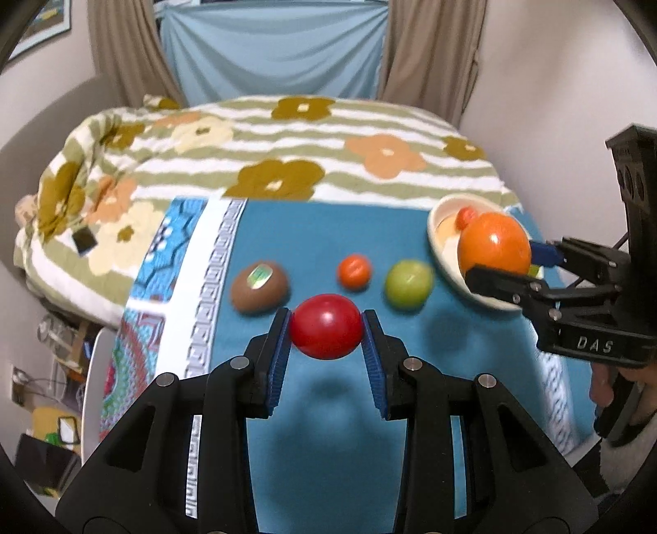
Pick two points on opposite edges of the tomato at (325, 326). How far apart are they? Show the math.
Actual span ≈ 3.0 cm
Edge pixels: (317, 295), (334, 359)
Apparent span = √((334 − 317)² + (359 − 295)²) = 66 px
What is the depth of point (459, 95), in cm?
108.9
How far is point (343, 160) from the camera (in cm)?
75.8
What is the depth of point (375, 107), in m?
1.023
